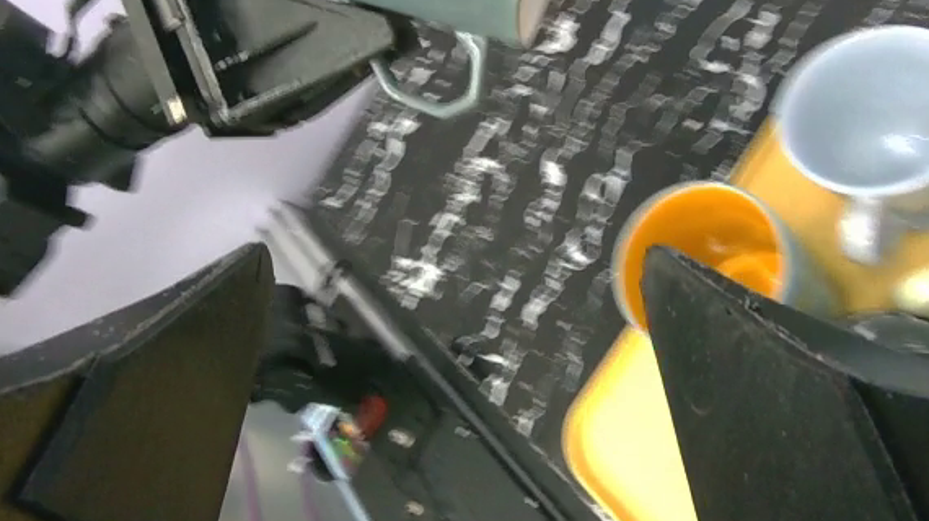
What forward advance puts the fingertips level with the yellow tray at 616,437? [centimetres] 5.4
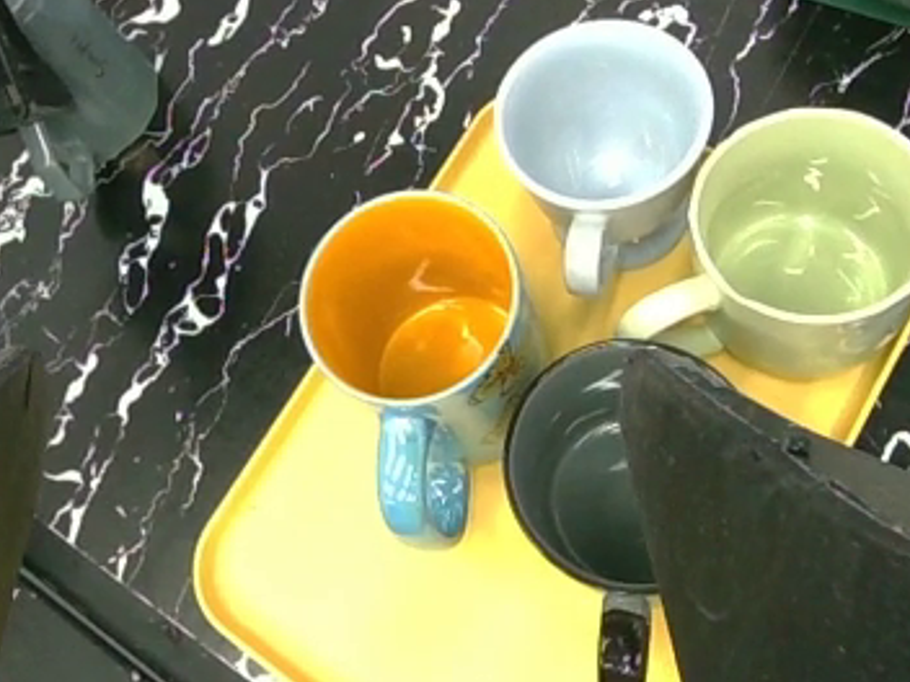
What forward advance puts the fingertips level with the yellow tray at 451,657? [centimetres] 6.0
